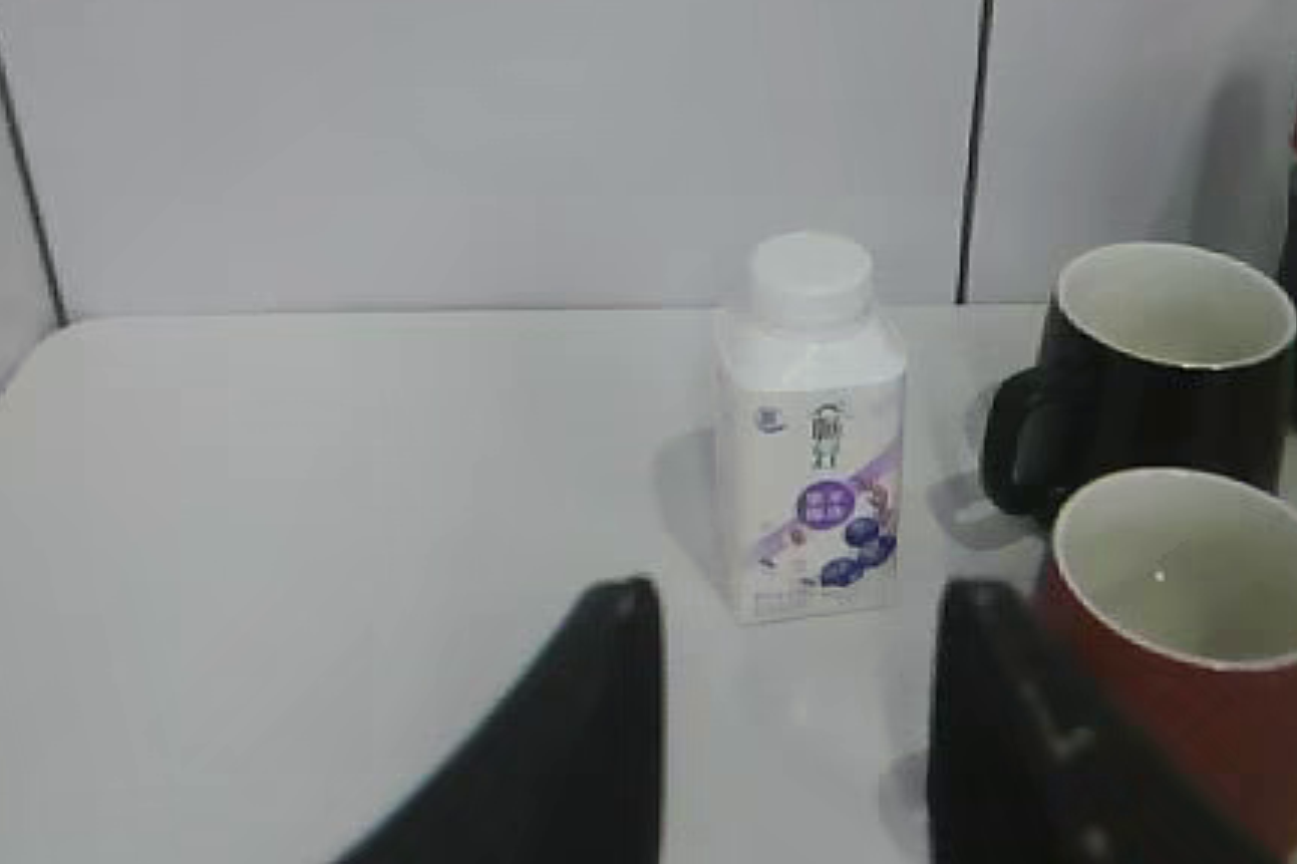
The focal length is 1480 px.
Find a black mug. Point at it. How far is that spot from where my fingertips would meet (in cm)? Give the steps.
Where the fingertips would meet: at (793, 724), depth: about 12.0 cm
Black mug: at (1163, 368), depth: about 47.4 cm
Ahead = object depth - fingertip depth = 47.4 - 12.0 = 35.4 cm
Right of the fingertips: about 12.6 cm
Down from the fingertips: about -0.9 cm
Total distance = sqrt(ahead^2 + right^2 + down^2) = sqrt(35.4^2 + 12.6^2 + (-0.9)^2) = 37.6 cm
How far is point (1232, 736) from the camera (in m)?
0.370
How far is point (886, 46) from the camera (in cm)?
61.1
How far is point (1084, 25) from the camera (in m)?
0.612
